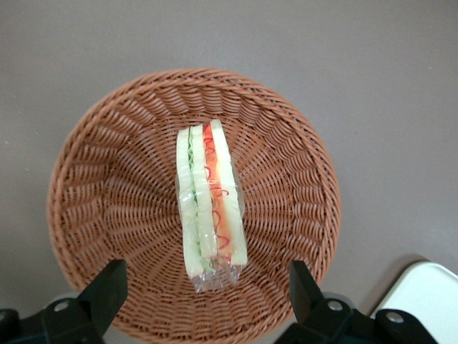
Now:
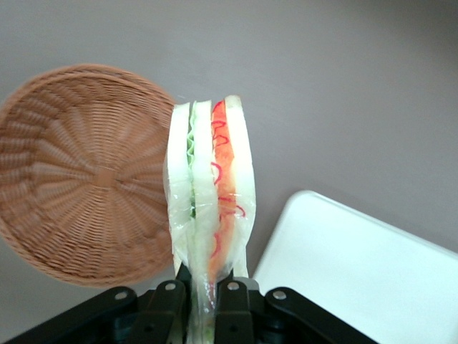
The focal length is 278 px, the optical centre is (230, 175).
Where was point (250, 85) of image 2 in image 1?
[389, 123]
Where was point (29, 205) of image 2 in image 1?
[96, 229]
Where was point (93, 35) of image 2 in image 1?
[211, 29]
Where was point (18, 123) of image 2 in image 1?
[107, 129]
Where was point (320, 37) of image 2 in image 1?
out of view
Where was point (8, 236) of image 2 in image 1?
[70, 270]
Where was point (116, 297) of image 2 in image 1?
on the gripper
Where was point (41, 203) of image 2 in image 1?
[110, 229]
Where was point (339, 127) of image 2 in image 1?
out of view
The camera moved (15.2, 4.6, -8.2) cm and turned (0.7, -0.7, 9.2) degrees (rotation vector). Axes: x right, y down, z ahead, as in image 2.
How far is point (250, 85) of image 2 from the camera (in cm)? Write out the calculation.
In image 1: (389, 123)
Lens distortion: small
With the camera's turn undone = (389, 123) rotated by (-0.7, 0.7, -9.2) degrees = (383, 101)
Parallax in x = 383 - 250 = 133 px
Pixels from centre = 383 - 230 = 153 px
Depth = (focal length · move right - pixels from centre · move ahead) / parallax = (278 · 15.2 - 153 · (-8.2)) / 133 = (4225.6 - (-1254.6)) / 133 = 5480.2 / 133 = 41.2 cm
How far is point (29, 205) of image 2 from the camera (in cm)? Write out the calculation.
In image 1: (96, 229)
Lens distortion: small
With the camera's turn undone = (96, 229) rotated by (-0.7, 0.7, -9.2) degrees = (110, 253)
Parallax in x = 110 - 29 = 81 px
Pixels from centre = 110 - 230 = -120 px
Depth = (focal length · move right - pixels from centre · move ahead) / parallax = (278 · 15.2 - (-120) · (-8.2)) / 81 = (4225.6 - 984) / 81 = 3241.6 / 81 = 40.0 cm
